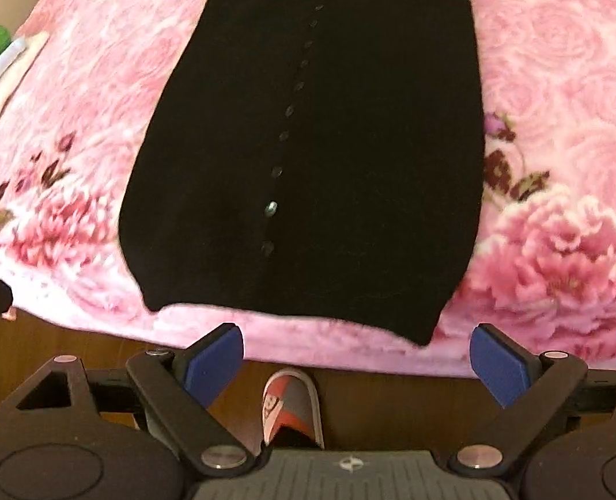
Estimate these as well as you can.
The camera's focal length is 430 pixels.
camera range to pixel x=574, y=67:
39.1 centimetres.
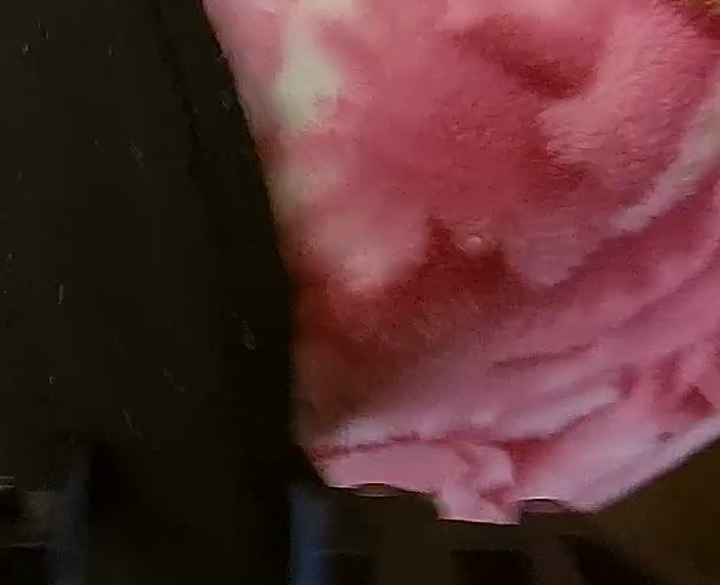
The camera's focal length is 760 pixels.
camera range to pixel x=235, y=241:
14.9 centimetres.
